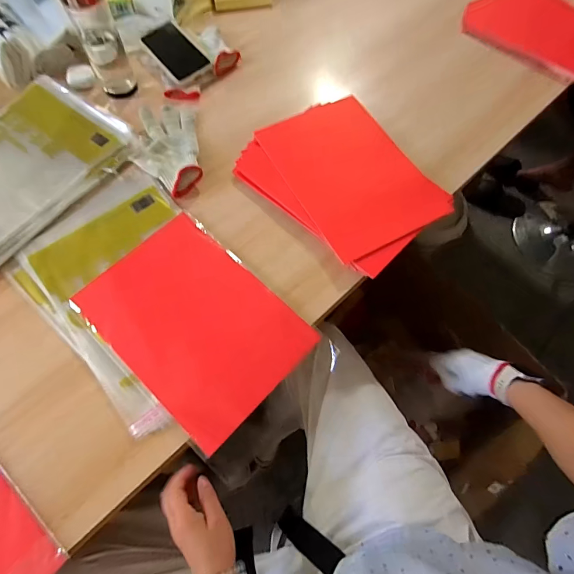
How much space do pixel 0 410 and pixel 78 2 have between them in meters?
0.597

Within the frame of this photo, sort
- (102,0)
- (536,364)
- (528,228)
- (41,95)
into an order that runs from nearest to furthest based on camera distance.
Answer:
(102,0) < (41,95) < (536,364) < (528,228)

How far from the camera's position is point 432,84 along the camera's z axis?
0.765 m

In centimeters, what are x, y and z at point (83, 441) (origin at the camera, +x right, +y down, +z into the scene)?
(-25.0, 19.0, 44.5)

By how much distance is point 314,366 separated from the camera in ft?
1.961

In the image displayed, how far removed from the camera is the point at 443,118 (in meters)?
0.740

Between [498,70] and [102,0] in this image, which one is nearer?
[102,0]

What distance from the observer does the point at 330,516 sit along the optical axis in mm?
483

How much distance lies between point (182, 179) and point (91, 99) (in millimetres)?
280

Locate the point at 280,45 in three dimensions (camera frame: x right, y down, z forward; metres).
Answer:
(-0.014, -0.507, 0.762)

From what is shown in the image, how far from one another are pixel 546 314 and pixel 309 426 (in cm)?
130.9

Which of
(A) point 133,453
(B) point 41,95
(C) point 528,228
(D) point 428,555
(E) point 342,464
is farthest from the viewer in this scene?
(C) point 528,228

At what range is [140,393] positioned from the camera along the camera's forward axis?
0.468 m

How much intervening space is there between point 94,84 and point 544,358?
173.2 centimetres

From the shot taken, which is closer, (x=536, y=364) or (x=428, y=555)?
(x=428, y=555)

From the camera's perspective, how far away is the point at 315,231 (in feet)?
1.826

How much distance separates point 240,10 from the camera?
79.9 cm

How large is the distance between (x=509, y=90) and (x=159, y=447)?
2.785ft

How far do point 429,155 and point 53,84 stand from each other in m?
0.717

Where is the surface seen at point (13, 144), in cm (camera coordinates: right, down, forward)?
(-46.3, -24.1, 61.0)

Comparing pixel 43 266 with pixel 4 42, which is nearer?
pixel 43 266

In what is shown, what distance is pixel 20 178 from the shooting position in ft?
1.912

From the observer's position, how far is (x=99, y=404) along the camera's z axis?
46.1cm
